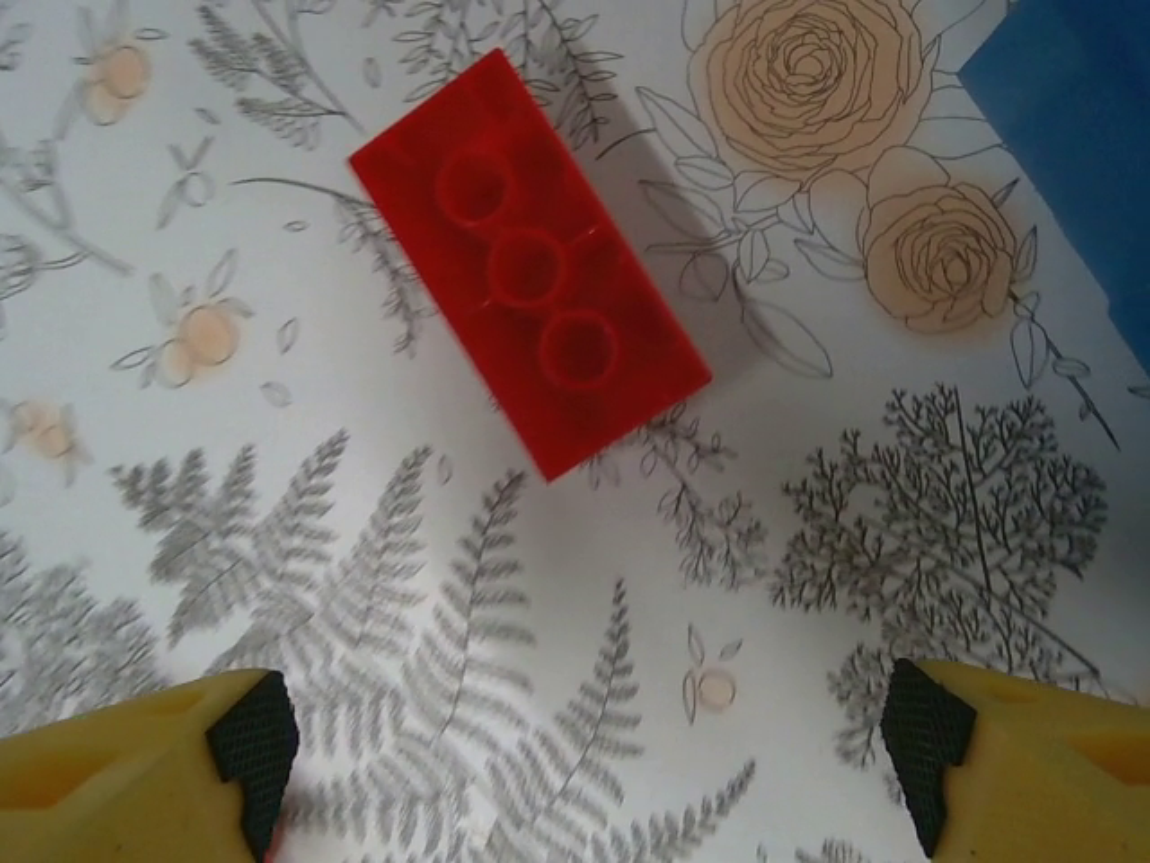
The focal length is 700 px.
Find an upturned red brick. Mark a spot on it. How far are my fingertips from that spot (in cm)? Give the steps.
Where the fingertips would meet: pixel (589, 698), depth ~ 9.3 cm
Upturned red brick: pixel (529, 288), depth ~ 11.6 cm
Ahead = object depth - fingertip depth = 11.6 - 9.3 = 2.3 cm
Right of the fingertips ~ -1.0 cm
Down from the fingertips ~ -5.9 cm
Total distance = sqrt(ahead**2 + right**2 + down**2) = sqrt(2.3**2 + (-1.0)**2 + (-5.9)**2) = 6.4 cm
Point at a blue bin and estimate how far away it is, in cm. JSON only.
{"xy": [1079, 110], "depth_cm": 8.7}
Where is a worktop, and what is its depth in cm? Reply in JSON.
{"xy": [270, 542], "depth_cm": 14.6}
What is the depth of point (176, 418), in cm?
14.8
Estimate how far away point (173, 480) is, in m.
0.15
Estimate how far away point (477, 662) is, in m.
0.14
